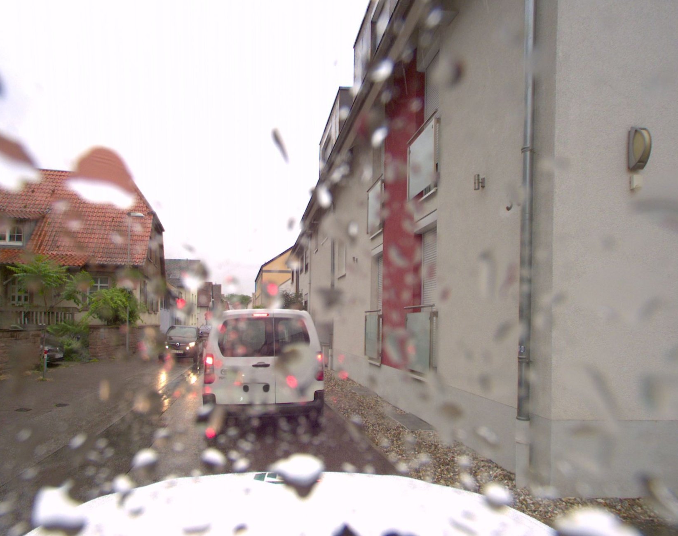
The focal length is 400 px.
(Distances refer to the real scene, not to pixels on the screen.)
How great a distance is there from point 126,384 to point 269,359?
19.8 feet

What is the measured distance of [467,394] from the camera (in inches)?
205

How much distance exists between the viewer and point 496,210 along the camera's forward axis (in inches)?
194

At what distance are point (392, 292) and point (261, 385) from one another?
3.72 metres

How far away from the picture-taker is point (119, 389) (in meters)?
8.48

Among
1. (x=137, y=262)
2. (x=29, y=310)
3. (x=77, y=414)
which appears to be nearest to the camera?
(x=77, y=414)

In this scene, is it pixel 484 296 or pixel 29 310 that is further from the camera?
pixel 29 310

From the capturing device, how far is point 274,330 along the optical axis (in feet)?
18.2

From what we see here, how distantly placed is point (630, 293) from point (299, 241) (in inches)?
779

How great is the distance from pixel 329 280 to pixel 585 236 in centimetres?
1139

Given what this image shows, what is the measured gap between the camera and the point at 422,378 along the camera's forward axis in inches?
250

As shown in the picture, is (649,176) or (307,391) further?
(307,391)

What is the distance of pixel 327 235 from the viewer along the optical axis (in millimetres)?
16975

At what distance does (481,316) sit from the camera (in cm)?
507

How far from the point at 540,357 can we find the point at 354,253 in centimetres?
763

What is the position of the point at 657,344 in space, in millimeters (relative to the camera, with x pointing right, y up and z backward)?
(2940, -743, -4168)

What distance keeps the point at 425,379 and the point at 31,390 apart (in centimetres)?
834

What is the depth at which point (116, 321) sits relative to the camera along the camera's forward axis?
55.0 feet

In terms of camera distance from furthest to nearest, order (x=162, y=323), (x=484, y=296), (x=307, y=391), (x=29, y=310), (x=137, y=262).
1. (x=162, y=323)
2. (x=137, y=262)
3. (x=29, y=310)
4. (x=307, y=391)
5. (x=484, y=296)

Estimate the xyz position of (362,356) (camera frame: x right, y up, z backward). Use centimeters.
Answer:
(54, -223, -1011)

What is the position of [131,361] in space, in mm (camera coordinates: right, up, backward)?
(-8249, -3617, -14518)

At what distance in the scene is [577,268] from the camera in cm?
412
